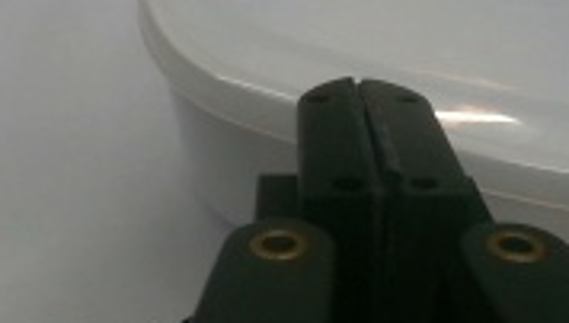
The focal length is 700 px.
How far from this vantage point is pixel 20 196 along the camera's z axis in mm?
174

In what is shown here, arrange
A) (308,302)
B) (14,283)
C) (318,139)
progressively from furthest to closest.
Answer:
1. (14,283)
2. (318,139)
3. (308,302)

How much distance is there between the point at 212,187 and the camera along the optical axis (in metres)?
0.166

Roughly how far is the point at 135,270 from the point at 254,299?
0.330ft

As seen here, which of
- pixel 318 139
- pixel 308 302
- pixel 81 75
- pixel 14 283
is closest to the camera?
pixel 308 302

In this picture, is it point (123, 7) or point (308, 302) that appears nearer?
point (308, 302)

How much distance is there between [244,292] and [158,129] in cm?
12.0

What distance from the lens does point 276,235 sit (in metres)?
0.080

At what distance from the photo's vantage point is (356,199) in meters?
0.083

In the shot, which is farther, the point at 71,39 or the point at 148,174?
the point at 71,39

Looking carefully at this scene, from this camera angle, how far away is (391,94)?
0.116 meters

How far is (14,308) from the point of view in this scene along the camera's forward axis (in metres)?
0.159

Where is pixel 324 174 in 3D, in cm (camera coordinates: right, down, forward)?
(0.5, 0.2, 8.9)

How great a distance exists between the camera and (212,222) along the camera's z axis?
0.172m

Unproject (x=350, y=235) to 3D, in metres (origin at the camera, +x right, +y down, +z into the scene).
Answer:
(0.008, 0.009, 0.084)

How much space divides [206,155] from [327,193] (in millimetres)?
76

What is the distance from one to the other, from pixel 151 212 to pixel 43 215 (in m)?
0.026

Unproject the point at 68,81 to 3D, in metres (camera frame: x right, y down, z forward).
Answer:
(-0.059, -0.022, 0.193)

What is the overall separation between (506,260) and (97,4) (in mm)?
166

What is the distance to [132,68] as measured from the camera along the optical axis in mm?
196

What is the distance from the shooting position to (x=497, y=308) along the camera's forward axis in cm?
6.7
